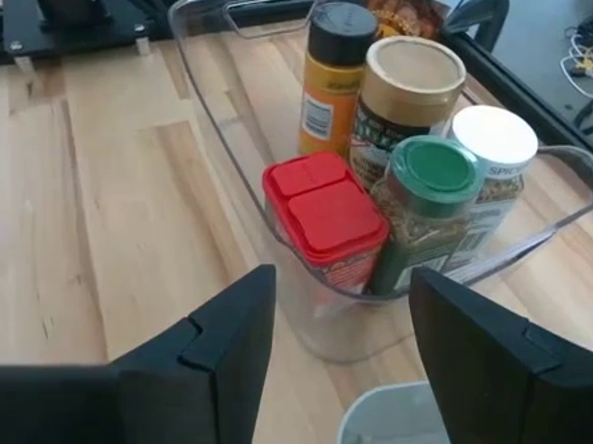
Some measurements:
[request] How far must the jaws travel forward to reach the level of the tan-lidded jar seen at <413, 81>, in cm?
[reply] 15.1 centimeters
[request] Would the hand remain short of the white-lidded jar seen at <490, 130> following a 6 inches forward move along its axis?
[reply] no
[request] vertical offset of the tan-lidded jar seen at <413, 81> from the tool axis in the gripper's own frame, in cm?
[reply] up by 3.8 centimeters
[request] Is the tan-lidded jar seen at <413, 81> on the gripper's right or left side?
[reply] right
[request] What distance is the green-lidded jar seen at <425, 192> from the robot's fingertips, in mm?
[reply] 97 millimeters
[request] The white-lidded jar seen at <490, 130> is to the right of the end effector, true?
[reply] yes
